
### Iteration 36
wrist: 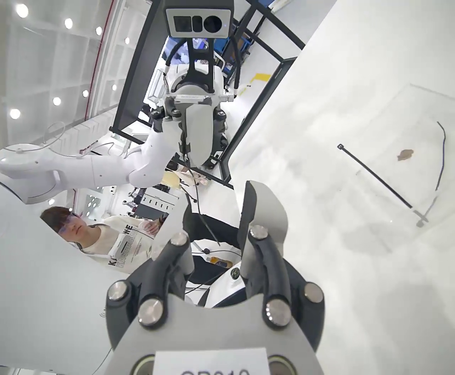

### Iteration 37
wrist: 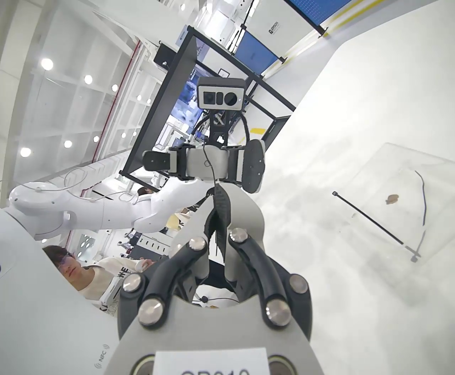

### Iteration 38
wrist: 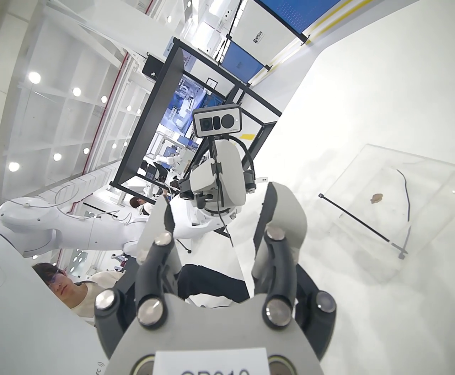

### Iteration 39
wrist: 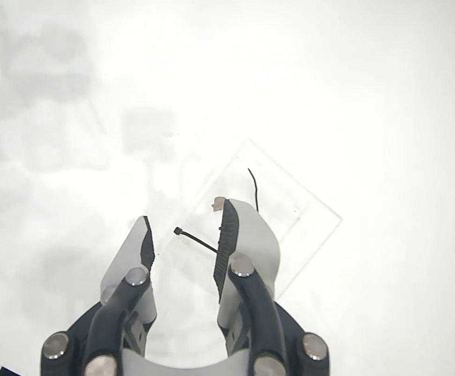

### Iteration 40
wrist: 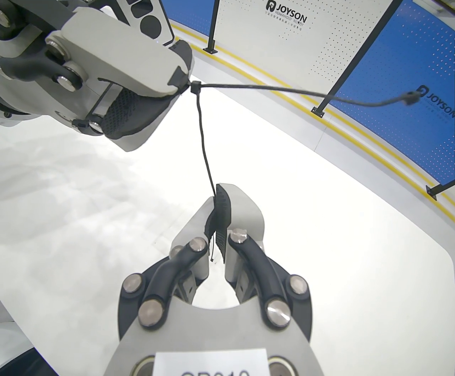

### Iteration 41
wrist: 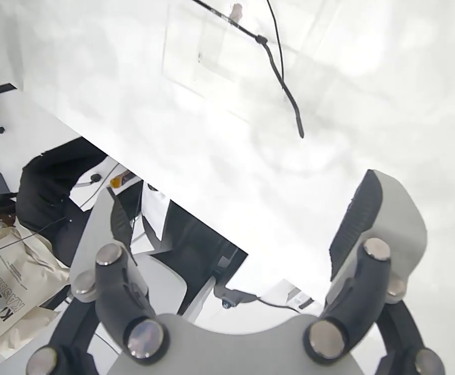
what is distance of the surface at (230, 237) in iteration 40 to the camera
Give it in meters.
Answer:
0.082 m
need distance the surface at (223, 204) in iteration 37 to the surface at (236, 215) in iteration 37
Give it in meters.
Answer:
0.012 m
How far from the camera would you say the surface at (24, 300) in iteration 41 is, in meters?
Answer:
0.771 m
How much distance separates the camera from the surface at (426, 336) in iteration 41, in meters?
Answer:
0.251 m
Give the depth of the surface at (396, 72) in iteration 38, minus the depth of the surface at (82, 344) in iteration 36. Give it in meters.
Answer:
-0.046 m
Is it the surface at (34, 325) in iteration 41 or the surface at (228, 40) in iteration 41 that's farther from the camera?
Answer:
the surface at (34, 325) in iteration 41
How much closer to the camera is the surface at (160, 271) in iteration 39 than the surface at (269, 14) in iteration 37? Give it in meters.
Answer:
1.791 m
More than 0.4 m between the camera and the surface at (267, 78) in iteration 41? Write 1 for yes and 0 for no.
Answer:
0
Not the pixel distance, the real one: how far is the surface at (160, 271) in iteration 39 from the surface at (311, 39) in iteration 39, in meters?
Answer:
0.244 m
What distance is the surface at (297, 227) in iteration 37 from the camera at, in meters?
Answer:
0.290 m
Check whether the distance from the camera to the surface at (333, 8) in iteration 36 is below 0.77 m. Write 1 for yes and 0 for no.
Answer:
1
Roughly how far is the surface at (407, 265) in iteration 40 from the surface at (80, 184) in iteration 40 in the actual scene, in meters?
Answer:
0.637 m
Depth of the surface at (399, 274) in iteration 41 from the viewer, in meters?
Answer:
0.076 m
